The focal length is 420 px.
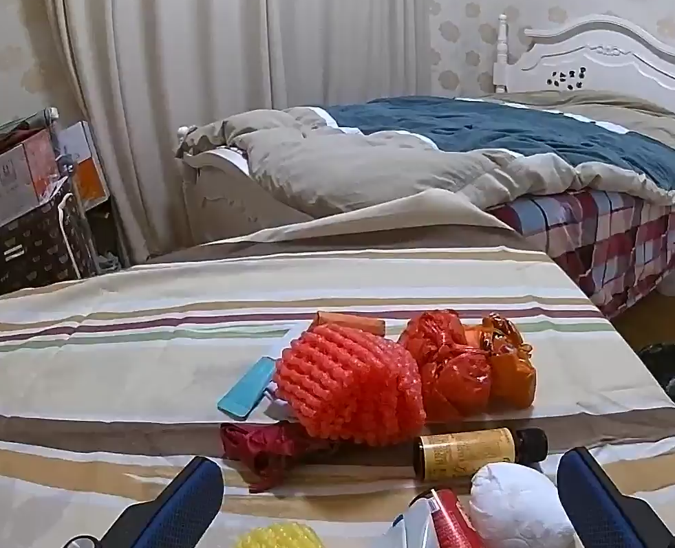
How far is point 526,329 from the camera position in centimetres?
30.5

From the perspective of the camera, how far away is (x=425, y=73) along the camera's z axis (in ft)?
8.043

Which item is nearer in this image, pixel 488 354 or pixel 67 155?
pixel 488 354

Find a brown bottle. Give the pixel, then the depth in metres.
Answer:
[475, 453], 0.187 metres

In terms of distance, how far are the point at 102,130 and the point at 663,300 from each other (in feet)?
8.327

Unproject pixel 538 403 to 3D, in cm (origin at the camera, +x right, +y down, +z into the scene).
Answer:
(12.6, 7.9, 23.4)

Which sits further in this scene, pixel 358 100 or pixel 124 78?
pixel 358 100

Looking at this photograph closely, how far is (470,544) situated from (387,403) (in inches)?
3.07

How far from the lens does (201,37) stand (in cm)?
169.5

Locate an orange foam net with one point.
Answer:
(349, 384)

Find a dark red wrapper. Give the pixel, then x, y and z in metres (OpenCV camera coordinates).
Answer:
(262, 446), at (-0.042, 0.091, 0.211)

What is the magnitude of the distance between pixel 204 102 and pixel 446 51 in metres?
1.600

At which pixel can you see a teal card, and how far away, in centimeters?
[245,391], 26.7 centimeters

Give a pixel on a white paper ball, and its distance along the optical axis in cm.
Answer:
[520,516], 14.3 cm

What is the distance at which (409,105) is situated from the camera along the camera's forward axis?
1.681m

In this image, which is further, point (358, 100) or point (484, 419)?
point (358, 100)

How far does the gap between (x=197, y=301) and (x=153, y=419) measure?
0.151 meters

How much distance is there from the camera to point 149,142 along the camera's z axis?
177.1 cm

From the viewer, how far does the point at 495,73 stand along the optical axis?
2420mm

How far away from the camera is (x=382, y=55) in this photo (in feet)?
7.331

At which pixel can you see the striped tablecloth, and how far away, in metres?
(38,374), 0.308 metres

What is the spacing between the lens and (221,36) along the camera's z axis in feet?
5.699

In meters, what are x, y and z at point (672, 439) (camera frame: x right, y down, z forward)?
(0.209, 0.096, 0.187)
